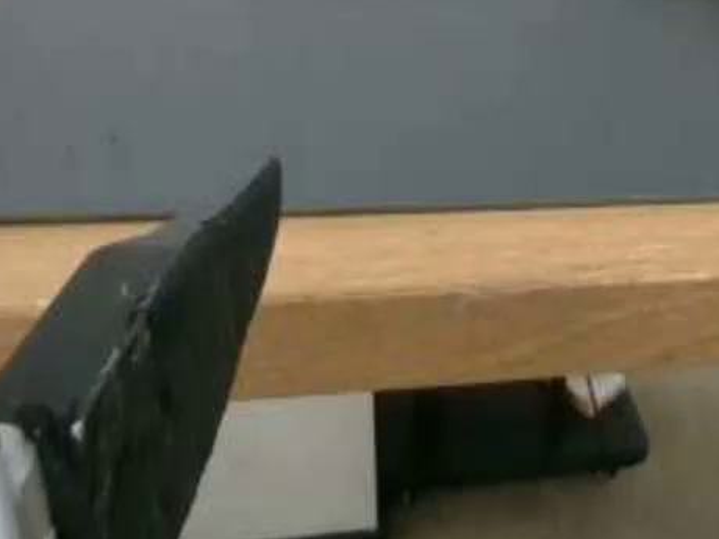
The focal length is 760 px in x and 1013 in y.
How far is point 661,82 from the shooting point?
30.2cm

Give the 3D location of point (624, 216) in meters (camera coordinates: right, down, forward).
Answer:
(0.085, -0.013, 0.234)

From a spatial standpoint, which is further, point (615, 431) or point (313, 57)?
point (615, 431)

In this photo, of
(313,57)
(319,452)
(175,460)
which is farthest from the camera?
(319,452)

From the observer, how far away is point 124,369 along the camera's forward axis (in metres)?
0.091

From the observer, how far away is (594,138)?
266mm

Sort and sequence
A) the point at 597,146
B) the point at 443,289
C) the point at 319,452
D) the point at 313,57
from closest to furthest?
1. the point at 443,289
2. the point at 597,146
3. the point at 313,57
4. the point at 319,452

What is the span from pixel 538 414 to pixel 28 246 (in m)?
1.136

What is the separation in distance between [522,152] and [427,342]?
0.075 metres

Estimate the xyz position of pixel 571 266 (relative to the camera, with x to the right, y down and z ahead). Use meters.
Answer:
(0.062, -0.001, 0.218)

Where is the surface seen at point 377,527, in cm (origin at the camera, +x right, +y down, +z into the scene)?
(3.2, 27.8, 112.9)

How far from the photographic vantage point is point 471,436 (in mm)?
1257

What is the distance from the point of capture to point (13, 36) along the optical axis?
1.122ft

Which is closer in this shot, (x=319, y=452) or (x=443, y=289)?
(x=443, y=289)

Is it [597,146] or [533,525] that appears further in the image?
[533,525]

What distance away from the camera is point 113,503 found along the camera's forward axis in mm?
90

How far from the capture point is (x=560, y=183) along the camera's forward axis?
0.804 ft

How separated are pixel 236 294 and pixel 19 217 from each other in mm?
145

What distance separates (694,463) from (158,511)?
129.2cm

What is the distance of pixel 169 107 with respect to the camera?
0.289m

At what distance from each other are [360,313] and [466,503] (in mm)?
1041

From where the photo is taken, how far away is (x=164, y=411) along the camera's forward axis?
100 millimetres

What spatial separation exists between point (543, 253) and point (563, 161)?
4.4 centimetres
